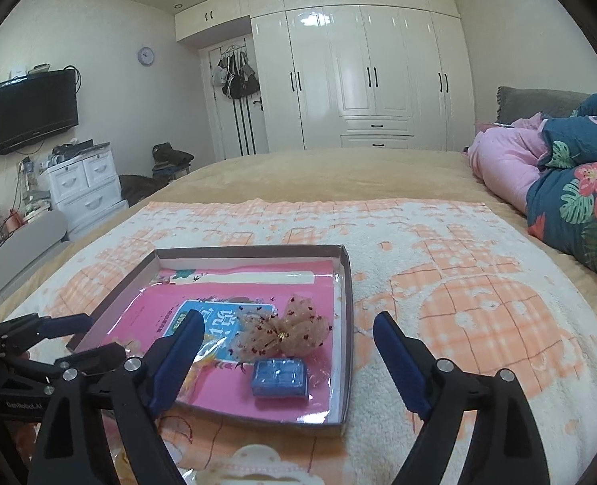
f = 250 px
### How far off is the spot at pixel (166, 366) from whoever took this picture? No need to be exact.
around 7 centimetres

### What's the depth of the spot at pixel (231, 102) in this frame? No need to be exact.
around 282 centimetres

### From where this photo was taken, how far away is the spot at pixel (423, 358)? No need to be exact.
around 8 centimetres

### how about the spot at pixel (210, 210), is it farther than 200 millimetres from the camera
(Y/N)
Y

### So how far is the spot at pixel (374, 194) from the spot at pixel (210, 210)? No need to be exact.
around 43 centimetres

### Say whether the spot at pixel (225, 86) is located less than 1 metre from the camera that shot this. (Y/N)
N

